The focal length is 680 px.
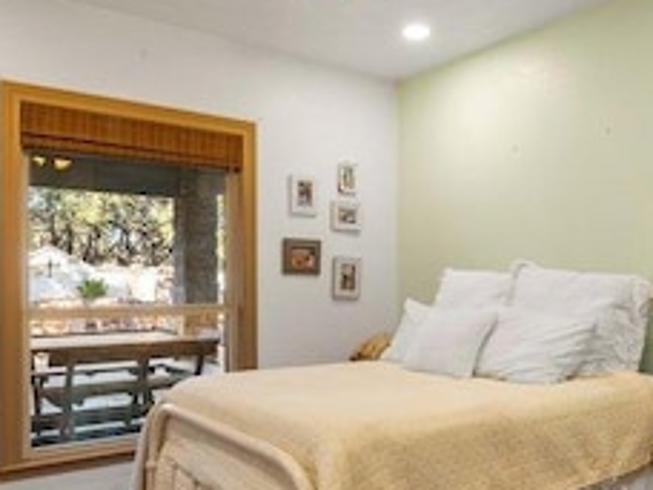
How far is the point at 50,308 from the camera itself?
135 inches

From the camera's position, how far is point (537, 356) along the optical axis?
8.97 feet

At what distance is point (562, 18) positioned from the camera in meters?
3.53

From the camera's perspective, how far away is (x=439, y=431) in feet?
6.61

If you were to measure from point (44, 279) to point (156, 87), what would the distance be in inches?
44.7

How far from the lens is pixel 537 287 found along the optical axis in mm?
3170

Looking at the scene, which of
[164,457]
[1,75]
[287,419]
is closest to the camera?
[287,419]

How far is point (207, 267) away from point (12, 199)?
3.60ft

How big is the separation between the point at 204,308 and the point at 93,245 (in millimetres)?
692

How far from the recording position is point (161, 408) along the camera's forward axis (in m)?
2.57

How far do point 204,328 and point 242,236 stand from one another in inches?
22.2

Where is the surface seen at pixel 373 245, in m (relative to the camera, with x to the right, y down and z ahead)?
(0.33, 0.01, 4.46)

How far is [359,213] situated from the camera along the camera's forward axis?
4396 millimetres

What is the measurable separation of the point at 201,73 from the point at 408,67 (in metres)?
1.35

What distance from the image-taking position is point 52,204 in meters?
3.48

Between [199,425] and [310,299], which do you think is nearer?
[199,425]

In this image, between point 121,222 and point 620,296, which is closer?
point 620,296

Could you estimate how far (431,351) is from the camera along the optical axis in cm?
304

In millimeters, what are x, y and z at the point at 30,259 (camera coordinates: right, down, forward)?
(-1439, 79, 3402)

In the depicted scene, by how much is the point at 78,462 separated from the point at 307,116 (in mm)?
2311

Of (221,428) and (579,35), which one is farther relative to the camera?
(579,35)

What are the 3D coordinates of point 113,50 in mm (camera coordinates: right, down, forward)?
(-1058, -971, 3509)

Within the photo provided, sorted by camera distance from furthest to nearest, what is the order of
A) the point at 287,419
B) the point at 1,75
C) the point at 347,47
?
the point at 347,47 → the point at 1,75 → the point at 287,419
